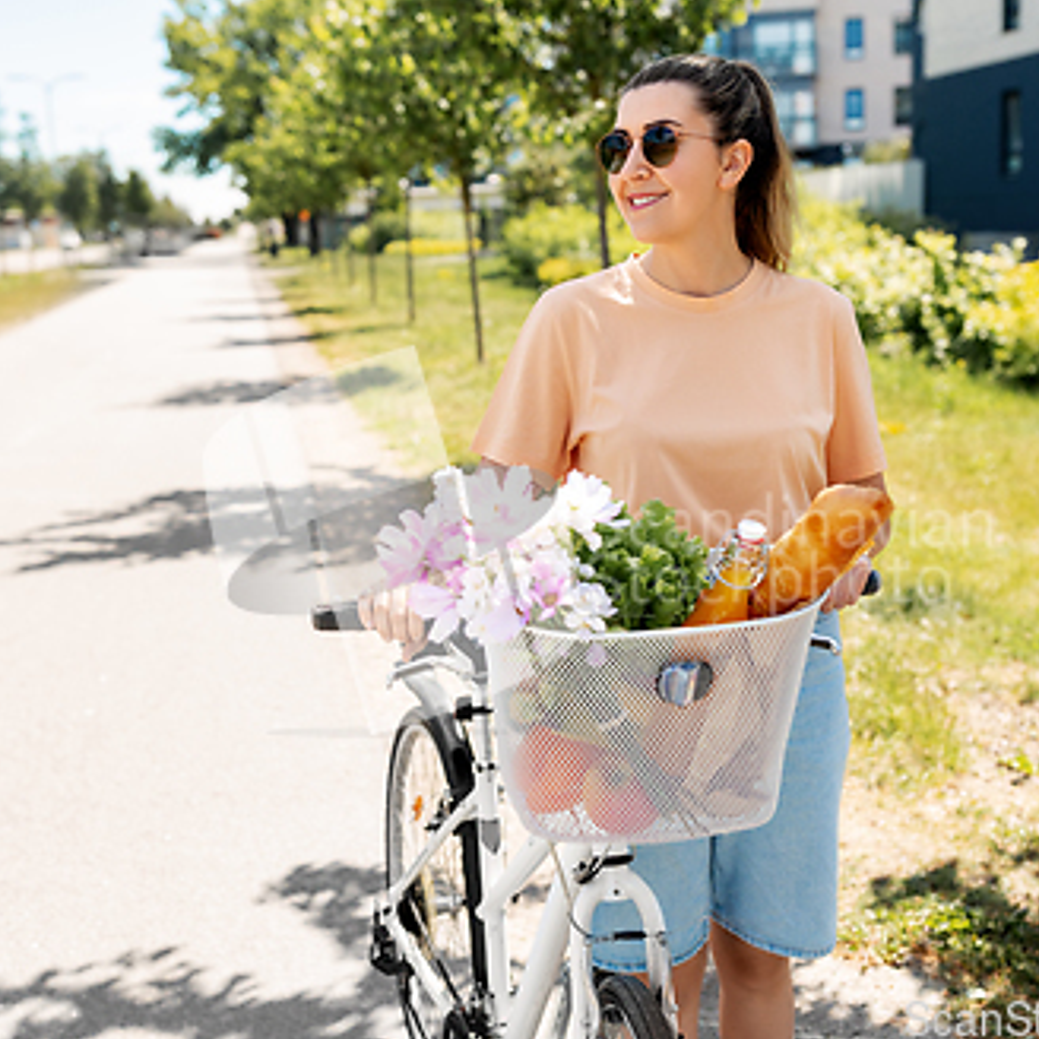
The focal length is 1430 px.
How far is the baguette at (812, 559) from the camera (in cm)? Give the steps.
Endpoints: (875, 488), (759, 617)
Real size ≈ 22.3 cm
Apparent size = √((875 - 759)² + (617 - 488)²) = 173 px
Depth = focal length · real size / apparent size = 1430 · 22.3 / 173 = 184.3 cm
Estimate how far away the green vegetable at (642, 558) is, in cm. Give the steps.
Endpoints: (625, 513), (675, 626)
Real size ≈ 15.2 cm
Apparent size = √((675 - 625)² + (626 - 513)²) = 124 px
Depth = focal length · real size / apparent size = 1430 · 15.2 / 124 = 175.3 cm
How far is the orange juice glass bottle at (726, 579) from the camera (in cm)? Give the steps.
Endpoints: (752, 519), (713, 624)
Real size ≈ 14.3 cm
Apparent size = √((752 - 713)² + (624 - 519)²) = 112 px
Depth = focal length · real size / apparent size = 1430 · 14.3 / 112 = 182.6 cm
